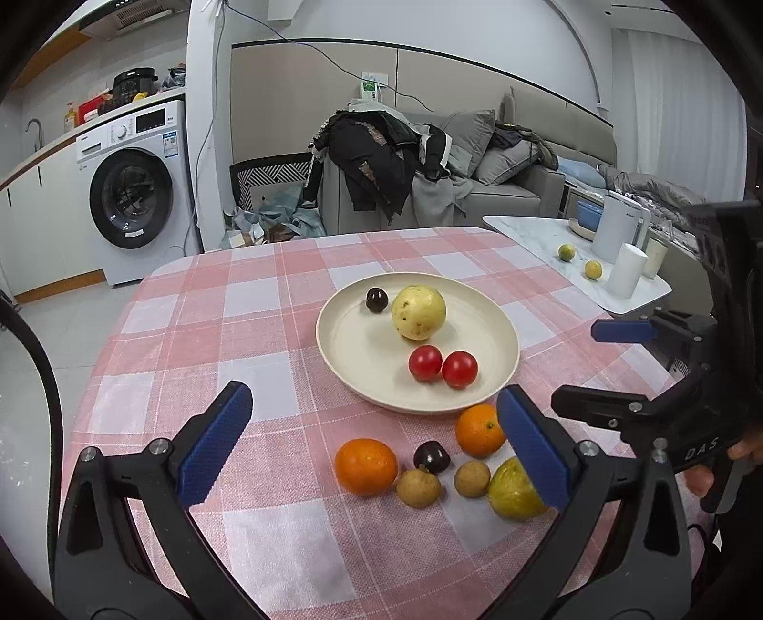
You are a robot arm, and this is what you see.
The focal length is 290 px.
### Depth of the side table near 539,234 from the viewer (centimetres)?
85.0 centimetres

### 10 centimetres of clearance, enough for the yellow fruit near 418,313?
yep

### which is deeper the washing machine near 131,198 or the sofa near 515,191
the sofa

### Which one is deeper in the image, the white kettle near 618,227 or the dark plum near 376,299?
the white kettle

